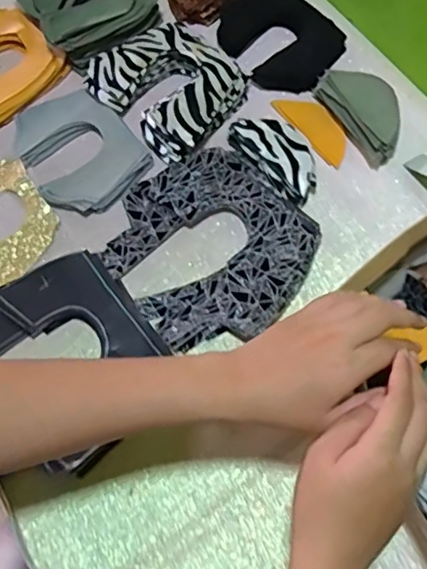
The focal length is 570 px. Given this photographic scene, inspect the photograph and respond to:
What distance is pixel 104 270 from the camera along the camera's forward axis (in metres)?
0.595

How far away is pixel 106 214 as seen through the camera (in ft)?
2.057

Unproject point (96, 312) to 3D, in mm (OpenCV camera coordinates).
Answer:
(-115, 23, 583)

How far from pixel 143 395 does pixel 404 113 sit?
46.9 cm

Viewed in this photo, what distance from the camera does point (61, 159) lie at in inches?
25.98

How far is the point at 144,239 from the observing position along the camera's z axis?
23.88 inches

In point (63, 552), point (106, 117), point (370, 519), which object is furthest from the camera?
point (106, 117)

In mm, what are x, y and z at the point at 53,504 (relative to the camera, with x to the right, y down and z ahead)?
(-137, 182, 537)

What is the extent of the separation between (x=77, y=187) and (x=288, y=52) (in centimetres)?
30.3

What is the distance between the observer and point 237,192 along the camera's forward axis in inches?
23.58

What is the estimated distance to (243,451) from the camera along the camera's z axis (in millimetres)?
544

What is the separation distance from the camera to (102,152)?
2.102ft

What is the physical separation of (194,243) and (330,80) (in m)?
0.253

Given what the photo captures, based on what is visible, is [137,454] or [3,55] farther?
[3,55]

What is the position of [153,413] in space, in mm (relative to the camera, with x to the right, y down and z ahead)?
(-38, 79, 391)

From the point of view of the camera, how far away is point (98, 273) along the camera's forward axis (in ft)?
1.949

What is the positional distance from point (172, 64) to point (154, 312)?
0.307 m

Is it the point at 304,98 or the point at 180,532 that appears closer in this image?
the point at 180,532

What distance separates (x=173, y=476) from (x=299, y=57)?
18.99 inches

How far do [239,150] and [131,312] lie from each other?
219 millimetres

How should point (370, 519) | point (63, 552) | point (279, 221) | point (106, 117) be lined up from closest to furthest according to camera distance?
point (370, 519) → point (63, 552) → point (279, 221) → point (106, 117)

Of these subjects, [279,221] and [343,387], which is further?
[279,221]

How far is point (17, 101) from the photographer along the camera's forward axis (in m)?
0.669
